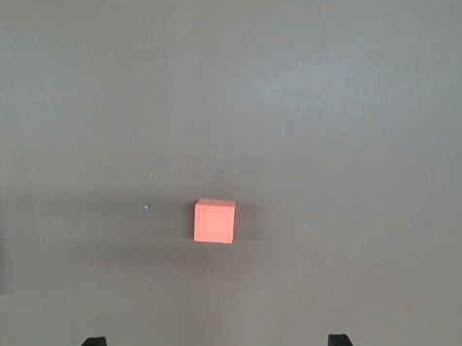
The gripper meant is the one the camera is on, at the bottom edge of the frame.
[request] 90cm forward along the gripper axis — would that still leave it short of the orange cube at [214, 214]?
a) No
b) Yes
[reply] a) No
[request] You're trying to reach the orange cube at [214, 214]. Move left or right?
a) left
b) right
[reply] a) left
